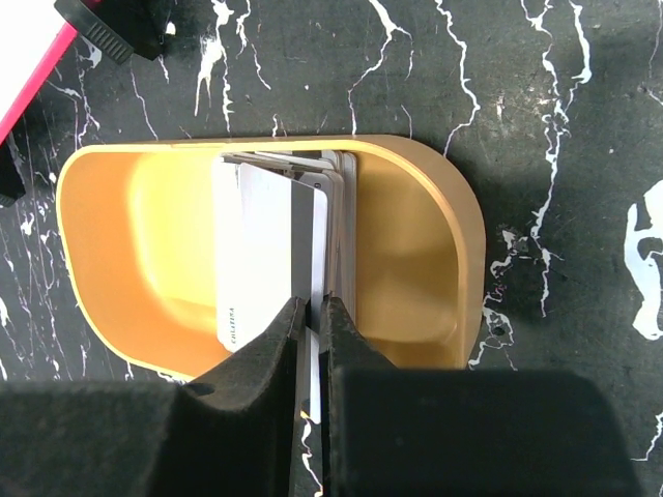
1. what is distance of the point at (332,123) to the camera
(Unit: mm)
179 mm
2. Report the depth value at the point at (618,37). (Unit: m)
0.128 m
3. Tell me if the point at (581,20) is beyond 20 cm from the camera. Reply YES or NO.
NO
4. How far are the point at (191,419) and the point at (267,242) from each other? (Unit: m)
0.131 m
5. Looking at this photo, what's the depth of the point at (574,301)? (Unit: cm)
15.4 cm
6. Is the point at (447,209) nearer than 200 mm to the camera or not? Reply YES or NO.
YES
